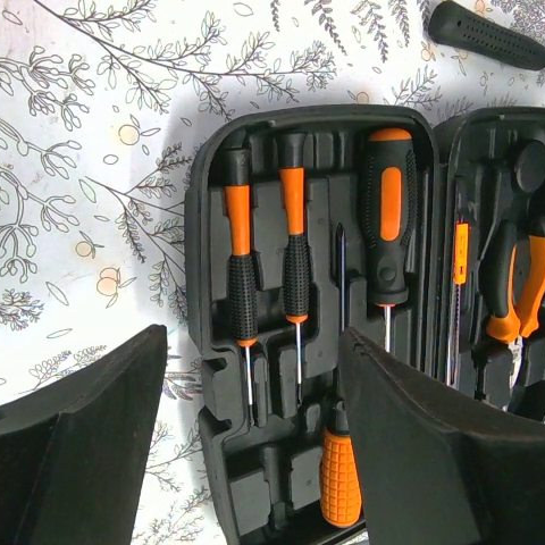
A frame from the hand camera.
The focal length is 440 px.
1. If you push the ribbed orange handle @ (341,483) sideways from its left side, as seen from the camera, does it move away from the gripper or toward the gripper?
away from the gripper
2. To grab the ribbed orange handle @ (341,483), should the gripper head right or left in the camera's view?
right
